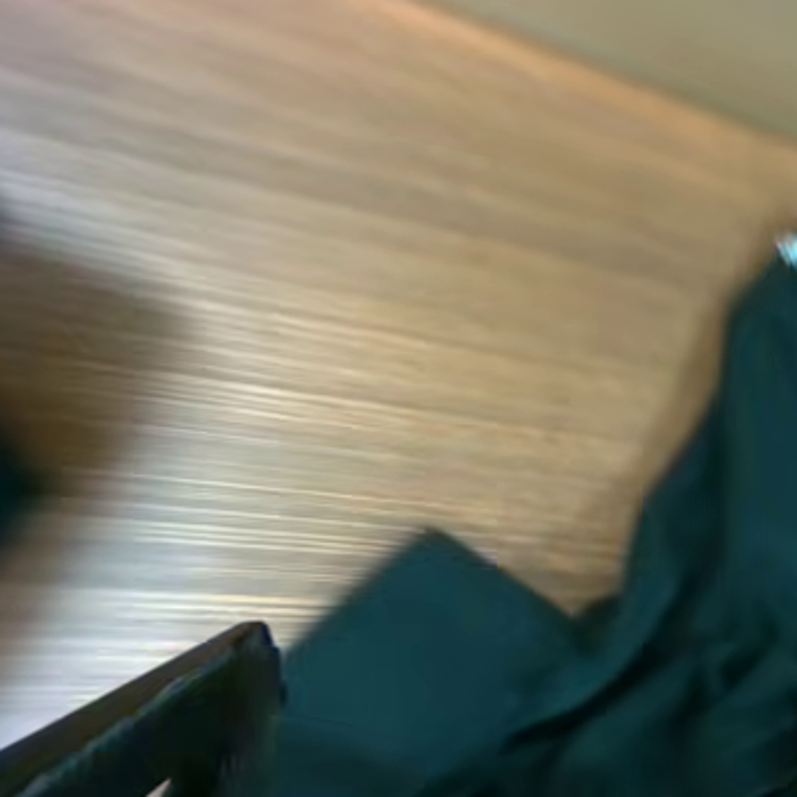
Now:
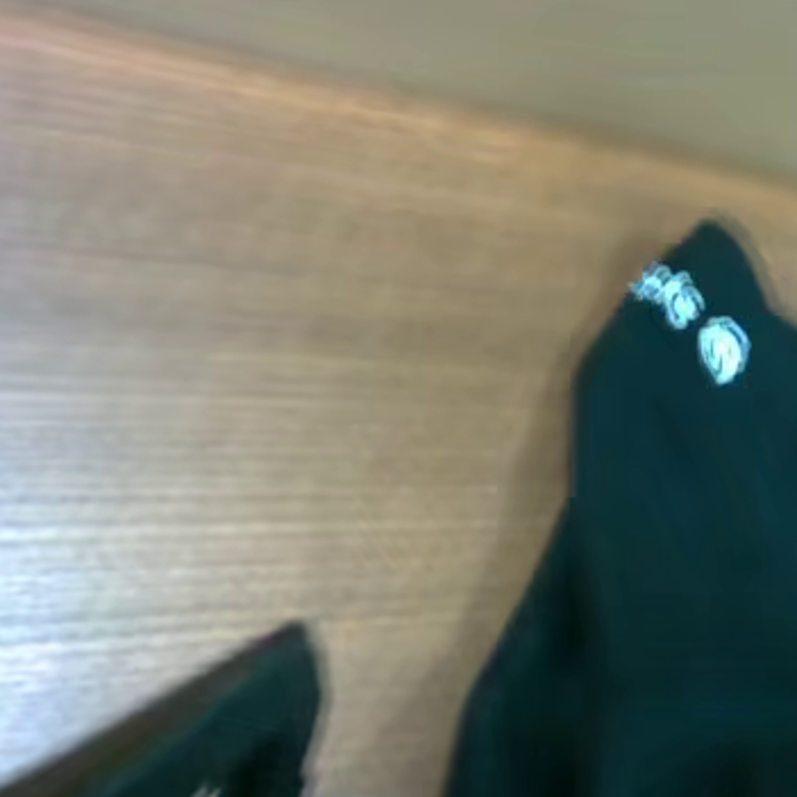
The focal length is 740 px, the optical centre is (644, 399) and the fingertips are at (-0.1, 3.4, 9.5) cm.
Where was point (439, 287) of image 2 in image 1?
[645, 229]
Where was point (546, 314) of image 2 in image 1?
[713, 261]
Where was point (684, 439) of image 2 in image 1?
out of view
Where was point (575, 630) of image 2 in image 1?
[710, 476]
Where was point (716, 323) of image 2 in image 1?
out of view
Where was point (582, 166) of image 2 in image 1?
[750, 150]
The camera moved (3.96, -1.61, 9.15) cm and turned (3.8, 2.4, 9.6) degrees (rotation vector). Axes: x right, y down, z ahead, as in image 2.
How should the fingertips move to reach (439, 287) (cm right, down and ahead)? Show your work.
In image 1: (645, 229)
Lens distortion: small
With the camera's turn undone = (645, 229) rotated by (-3.8, -2.4, -9.6) degrees = (590, 284)
Parallax in x = 590 − 439 = 151 px
Pixels from centre = 590 − 644 = -54 px
Depth = (focal length × move right − pixels from centre × move ahead) ÷ parallax = (740 × 3.96 − (-54) × 9.15) ÷ 151 = (2930.4 − (-494.1)) ÷ 151 = 3424.5 ÷ 151 = 22.7 cm
Right of the camera = (x − centre x) × depth ÷ focal length = (439 − 644) × 22.7 ÷ 740 = -6.3 cm
Down from the camera = (y − centre y) × depth ÷ focal length = (287 − 399) × 22.7 ÷ 740 = -3.4 cm
From the fingertips = (right, down, depth) − fingertips = (-6.3, -3.4, 22.7) − (-0.1, 3.4, 9.5) = (-6.2, -6.8, 13.2) cm
Would closing now pinch that exact spot? no
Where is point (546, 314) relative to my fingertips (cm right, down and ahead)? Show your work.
In image 1: (713, 261)
Lens distortion: small
With the camera's turn undone = (713, 261) rotated by (-3.8, -2.4, -9.6) degrees = (662, 304)
Parallax in x = 662 − 546 = 116 px
Pixels from centre = 662 − 644 = 18 px
Depth = (focal length × move right − pixels from centre × move ahead) ÷ parallax = (740 × 3.96 − 18 × 9.15) ÷ 116 = (2930.4 − 164.7) ÷ 116 = 2765.7 ÷ 116 = 23.8 cm
Right of the camera = (x − centre x) × depth ÷ focal length = (546 − 644) × 23.8 ÷ 740 = -3.2 cm
Down from the camera = (y − centre y) × depth ÷ focal length = (314 − 399) × 23.8 ÷ 740 = -2.7 cm
From the fingertips = (right, down, depth) − fingertips = (-3.2, -2.7, 23.8) − (-0.1, 3.4, 9.5) = (-3.1, -6.1, 14.3) cm
Would closing now pinch that exact spot? no
